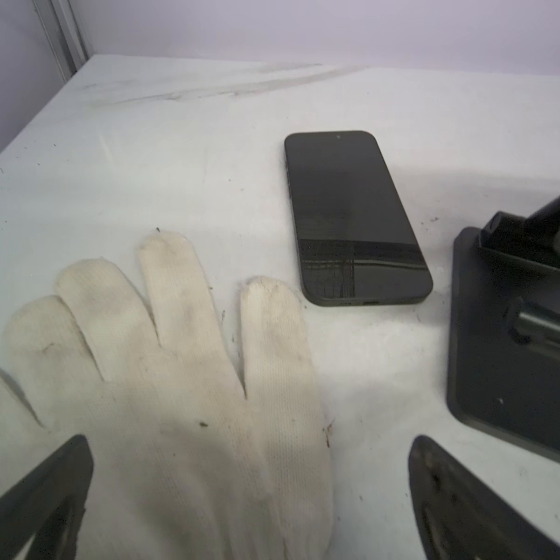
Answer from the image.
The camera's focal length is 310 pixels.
**Give the sideways, vertical and forward/back distances from the fingertips to the dark phone at 355,218.
A. 66 mm to the right; 26 mm down; 138 mm forward
B. 66 mm to the left; 26 mm down; 138 mm forward
C. 66 mm to the right; 26 mm up; 138 mm forward
D. 66 mm to the left; 26 mm up; 138 mm forward**
C

**For the fingertips, which is closer: the white knit glove at 181,397 or the black stand at 540,417?
A. the black stand
B. the white knit glove**
B

